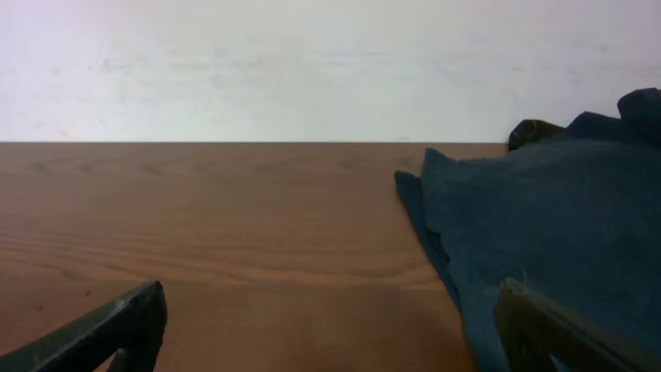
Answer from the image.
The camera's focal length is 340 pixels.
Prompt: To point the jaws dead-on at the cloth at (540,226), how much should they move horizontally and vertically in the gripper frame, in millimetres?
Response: right 212 mm; down 105 mm

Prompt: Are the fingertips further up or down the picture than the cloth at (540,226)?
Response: down

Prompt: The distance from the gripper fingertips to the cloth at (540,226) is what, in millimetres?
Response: 319 mm

